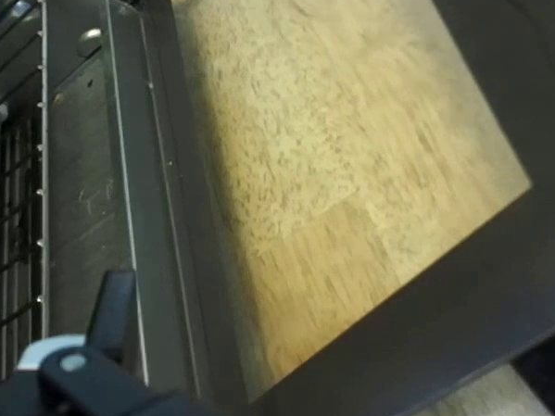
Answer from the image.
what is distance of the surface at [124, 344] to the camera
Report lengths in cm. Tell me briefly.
In camera coordinates, the surface at [124, 344] has a depth of 12.4 cm.
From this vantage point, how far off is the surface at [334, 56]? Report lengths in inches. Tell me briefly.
From the viewpoint of this photo, the surface at [334, 56] is 12.2 in away.
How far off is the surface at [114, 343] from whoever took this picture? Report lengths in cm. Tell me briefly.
Looking through the camera, the surface at [114, 343] is about 12.2 cm away.
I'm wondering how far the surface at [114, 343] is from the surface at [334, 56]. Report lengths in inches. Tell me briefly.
The distance separating the surface at [334, 56] and the surface at [114, 343] is roughly 8.6 in.
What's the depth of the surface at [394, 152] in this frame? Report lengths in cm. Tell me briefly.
The surface at [394, 152] sits 27.3 cm from the camera.
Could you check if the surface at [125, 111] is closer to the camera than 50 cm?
yes
